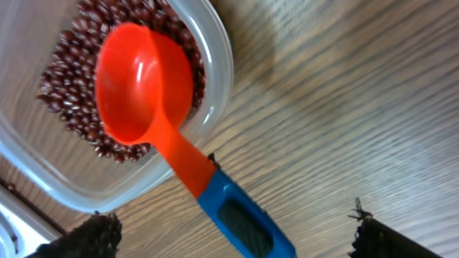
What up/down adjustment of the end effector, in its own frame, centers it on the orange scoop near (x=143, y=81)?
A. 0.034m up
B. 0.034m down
A. 0.034m up
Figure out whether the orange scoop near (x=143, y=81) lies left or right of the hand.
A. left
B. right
A. left
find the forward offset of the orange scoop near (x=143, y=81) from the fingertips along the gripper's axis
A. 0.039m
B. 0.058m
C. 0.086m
C. 0.086m
